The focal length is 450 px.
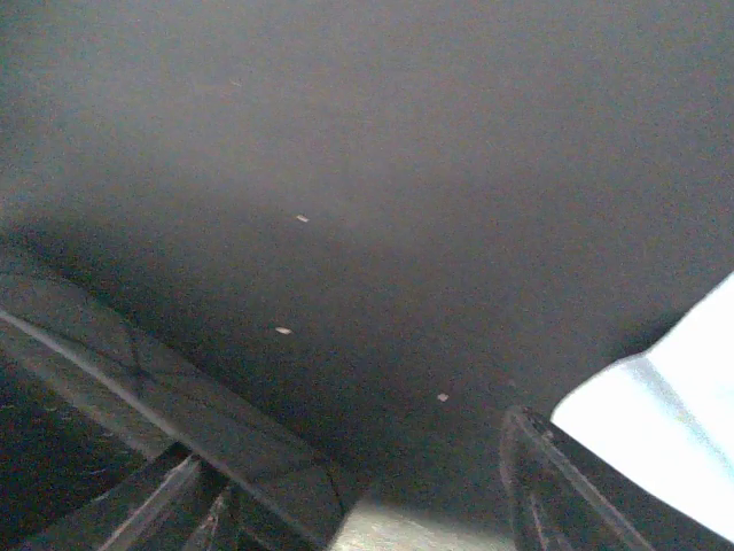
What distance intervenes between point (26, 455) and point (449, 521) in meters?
0.12

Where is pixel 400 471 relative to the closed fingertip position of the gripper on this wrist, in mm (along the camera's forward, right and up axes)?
(19, 7, -16)

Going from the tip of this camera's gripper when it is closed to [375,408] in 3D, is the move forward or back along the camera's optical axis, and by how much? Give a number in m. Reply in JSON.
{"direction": "forward", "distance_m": 0.022}

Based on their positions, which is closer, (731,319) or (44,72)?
(731,319)

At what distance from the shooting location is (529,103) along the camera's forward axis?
0.394 ft

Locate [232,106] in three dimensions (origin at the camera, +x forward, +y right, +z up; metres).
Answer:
(0.138, -0.040, 0.053)

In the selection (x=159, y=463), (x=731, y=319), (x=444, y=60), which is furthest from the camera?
(x=444, y=60)

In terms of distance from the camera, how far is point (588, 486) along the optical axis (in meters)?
0.06

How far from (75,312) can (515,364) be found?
121 mm

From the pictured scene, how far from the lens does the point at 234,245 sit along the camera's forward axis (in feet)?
0.43

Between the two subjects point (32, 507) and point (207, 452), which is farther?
point (32, 507)

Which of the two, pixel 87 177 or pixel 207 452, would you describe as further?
pixel 87 177

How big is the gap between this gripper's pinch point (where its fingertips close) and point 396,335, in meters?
0.03

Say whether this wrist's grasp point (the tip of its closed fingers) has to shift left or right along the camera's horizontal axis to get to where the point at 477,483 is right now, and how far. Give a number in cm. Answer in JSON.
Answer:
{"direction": "right", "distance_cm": 2.6}

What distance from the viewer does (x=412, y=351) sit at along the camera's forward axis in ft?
0.39

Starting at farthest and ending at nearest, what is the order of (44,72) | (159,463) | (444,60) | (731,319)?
(44,72) → (444,60) → (731,319) → (159,463)

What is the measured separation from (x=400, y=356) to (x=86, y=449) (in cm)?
9.4

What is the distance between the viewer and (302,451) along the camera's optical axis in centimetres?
11.5

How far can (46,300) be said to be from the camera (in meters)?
0.13

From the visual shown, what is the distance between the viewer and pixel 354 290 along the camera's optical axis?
4.84 inches

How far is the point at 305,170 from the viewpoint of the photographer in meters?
0.13

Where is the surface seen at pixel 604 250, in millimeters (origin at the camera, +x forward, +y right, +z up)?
(112, 61, 7)

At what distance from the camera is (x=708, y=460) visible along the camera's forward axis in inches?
3.99

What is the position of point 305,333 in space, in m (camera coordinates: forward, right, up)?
(0.124, -0.016, -0.016)

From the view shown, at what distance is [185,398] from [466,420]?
0.07 m

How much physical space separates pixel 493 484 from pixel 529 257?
57 millimetres

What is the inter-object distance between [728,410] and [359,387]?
0.09 metres
